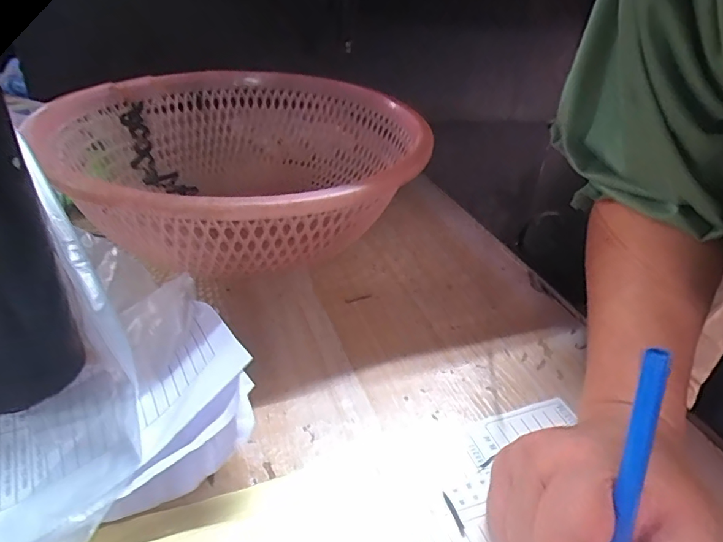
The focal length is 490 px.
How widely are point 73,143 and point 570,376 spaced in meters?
0.449

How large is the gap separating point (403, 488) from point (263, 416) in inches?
3.63

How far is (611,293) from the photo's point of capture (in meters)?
0.303

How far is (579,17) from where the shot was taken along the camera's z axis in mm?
970

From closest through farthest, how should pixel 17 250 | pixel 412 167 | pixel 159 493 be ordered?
pixel 159 493
pixel 17 250
pixel 412 167

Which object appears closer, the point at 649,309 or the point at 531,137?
the point at 649,309

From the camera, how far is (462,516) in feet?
0.822

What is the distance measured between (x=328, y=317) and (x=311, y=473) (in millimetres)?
136

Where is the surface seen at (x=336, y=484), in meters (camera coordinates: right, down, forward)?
(-0.013, 0.113, 0.259)

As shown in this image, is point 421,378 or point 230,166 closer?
point 421,378

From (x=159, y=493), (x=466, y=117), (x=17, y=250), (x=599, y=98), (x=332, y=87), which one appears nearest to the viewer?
(x=159, y=493)

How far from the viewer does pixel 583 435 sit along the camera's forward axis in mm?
212

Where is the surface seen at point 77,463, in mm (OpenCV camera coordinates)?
(-143, 97, 248)

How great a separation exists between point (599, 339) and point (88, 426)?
0.958ft

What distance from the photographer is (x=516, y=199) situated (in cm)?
115.8

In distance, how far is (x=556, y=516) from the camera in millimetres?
186

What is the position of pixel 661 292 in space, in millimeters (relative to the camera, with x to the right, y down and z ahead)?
(173, 13, 284)

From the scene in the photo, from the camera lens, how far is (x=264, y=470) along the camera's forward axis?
26.6cm

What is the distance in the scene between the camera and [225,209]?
289 mm

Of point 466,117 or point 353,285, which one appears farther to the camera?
point 466,117

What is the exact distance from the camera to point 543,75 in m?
1.010

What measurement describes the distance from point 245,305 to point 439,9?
2.272 feet

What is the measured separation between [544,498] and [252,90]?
0.499 m
